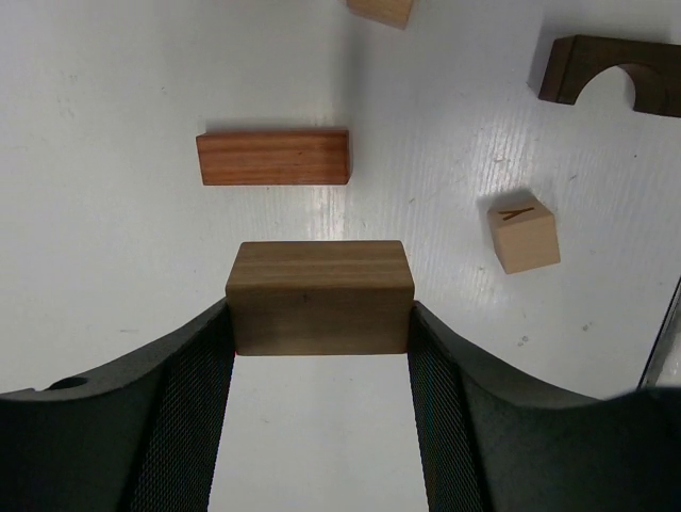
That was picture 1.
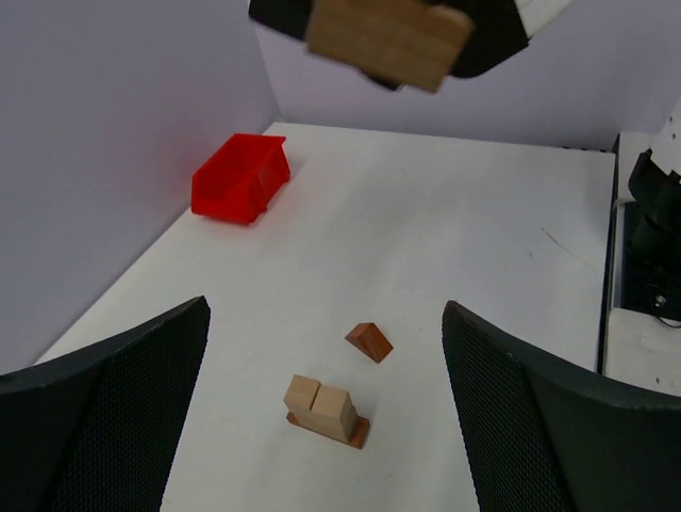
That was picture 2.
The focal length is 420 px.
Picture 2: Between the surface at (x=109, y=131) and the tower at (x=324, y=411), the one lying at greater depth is the surface at (x=109, y=131).
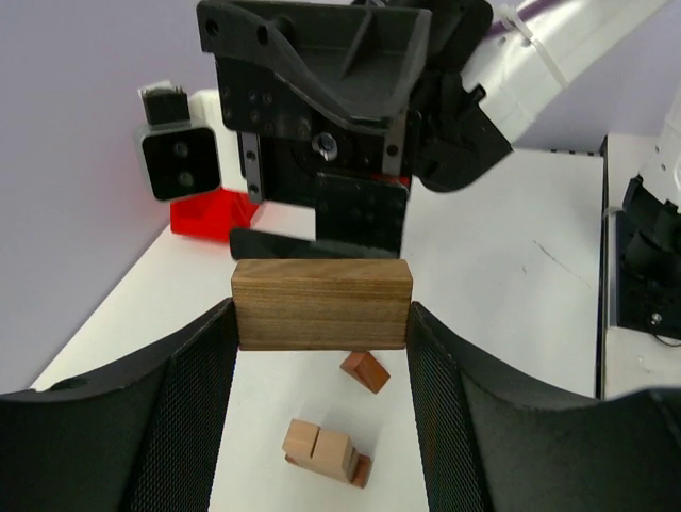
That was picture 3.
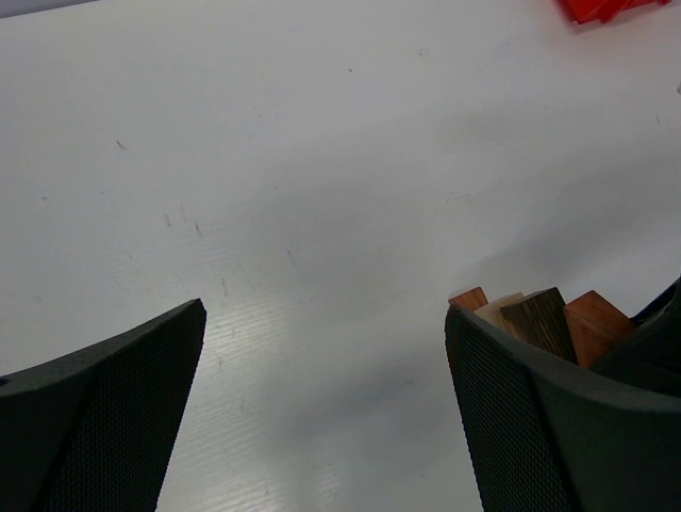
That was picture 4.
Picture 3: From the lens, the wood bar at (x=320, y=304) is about 13.9 cm away.
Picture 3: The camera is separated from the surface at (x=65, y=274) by 60.3 cm.
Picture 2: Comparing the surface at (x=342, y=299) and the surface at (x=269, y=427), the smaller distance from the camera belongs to the surface at (x=269, y=427).
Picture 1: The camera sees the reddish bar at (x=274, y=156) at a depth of 24.2 cm.
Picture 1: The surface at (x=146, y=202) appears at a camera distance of 28.1 cm.
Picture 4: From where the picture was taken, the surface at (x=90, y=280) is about 35.7 cm away.
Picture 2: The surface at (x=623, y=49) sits 63.2 cm from the camera.
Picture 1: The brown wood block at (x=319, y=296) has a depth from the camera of 13.0 cm.
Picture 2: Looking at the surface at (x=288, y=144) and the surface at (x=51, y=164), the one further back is the surface at (x=288, y=144).
